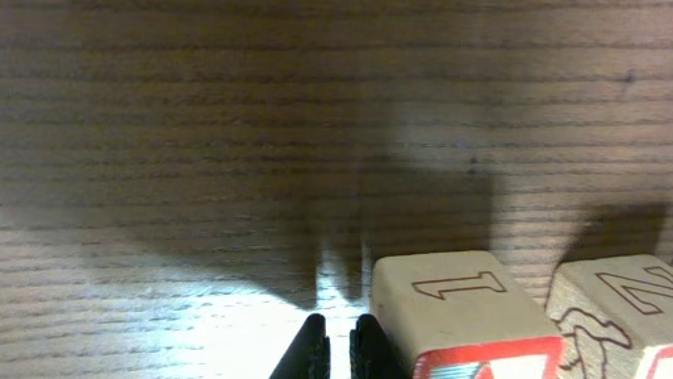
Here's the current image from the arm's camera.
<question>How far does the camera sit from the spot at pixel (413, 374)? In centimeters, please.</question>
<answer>7.7</answer>
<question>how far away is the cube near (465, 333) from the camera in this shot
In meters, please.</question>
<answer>0.078</answer>
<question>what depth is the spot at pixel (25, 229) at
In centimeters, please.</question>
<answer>8.3</answer>
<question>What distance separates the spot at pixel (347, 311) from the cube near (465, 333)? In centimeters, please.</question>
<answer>3.4</answer>
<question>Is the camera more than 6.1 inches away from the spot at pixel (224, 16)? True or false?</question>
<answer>false</answer>
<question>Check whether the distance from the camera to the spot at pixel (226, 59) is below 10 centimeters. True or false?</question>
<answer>true</answer>
